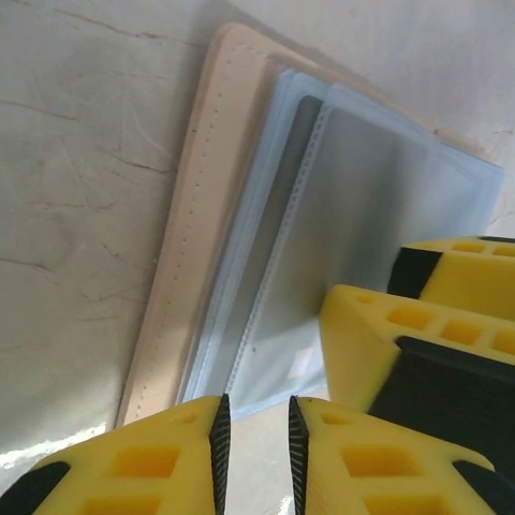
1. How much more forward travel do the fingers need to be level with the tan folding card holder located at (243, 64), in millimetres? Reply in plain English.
26mm in the pointing direction.
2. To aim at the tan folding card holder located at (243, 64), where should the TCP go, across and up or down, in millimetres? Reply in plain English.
Move the gripper 4mm to the left and 70mm up.
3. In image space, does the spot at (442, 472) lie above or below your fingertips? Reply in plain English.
In the image, the spot at (442, 472) is below the fingertips.
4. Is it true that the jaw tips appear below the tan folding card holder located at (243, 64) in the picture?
Yes.
